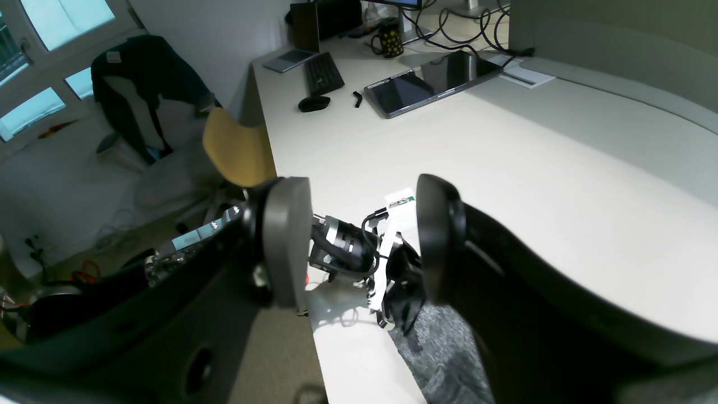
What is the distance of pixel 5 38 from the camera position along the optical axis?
132.1cm

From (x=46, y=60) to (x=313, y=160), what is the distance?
161.2 centimetres

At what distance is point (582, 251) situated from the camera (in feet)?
1.291

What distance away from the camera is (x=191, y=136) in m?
1.572

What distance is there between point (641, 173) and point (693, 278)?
0.603ft

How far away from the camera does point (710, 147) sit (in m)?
0.458

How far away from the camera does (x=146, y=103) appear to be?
4.777 feet

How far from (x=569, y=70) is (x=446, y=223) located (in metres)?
0.832

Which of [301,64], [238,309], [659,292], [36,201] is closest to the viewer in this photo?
[238,309]

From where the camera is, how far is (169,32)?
4.521ft

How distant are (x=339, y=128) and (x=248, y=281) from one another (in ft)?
2.406

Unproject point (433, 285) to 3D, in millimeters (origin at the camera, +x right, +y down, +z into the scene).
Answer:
(23, 26, 96)

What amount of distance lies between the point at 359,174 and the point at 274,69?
885 millimetres

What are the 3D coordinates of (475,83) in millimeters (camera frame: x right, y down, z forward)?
(290, -298, 769)

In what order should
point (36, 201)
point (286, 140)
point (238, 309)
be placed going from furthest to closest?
point (36, 201)
point (286, 140)
point (238, 309)

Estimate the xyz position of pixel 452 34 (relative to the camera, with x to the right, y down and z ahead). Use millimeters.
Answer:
(315, -568, 1035)

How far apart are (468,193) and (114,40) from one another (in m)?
1.747

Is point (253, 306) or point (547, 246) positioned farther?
point (547, 246)

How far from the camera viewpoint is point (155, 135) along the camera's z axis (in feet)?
5.063

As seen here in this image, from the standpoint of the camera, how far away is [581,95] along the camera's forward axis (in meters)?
0.631

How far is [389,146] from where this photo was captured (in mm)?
672

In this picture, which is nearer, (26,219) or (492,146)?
(492,146)

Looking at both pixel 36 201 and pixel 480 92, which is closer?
pixel 480 92
